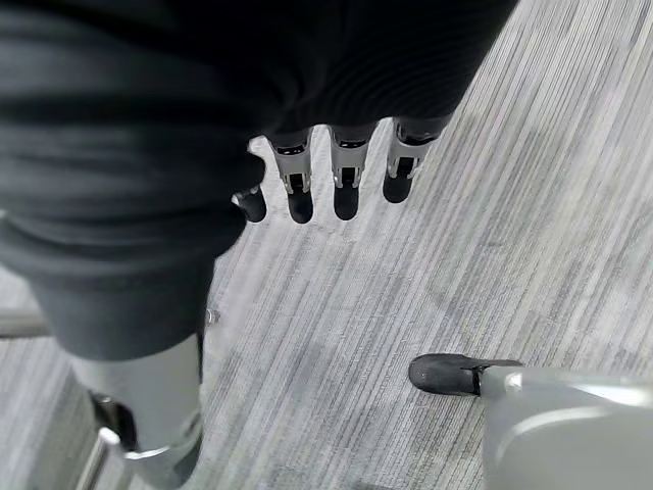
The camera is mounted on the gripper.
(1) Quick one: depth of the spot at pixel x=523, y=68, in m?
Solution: 0.586
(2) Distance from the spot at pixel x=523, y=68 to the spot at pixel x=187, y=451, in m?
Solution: 0.768
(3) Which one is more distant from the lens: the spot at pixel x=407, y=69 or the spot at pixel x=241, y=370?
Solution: spot at pixel x=241, y=370
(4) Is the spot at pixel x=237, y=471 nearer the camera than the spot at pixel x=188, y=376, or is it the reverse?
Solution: spot at pixel x=188, y=376
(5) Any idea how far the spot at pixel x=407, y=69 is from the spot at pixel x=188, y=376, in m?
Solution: 0.086
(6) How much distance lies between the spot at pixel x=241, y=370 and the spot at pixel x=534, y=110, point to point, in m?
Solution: 0.729
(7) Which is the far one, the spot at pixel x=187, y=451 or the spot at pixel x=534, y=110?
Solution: spot at pixel x=534, y=110
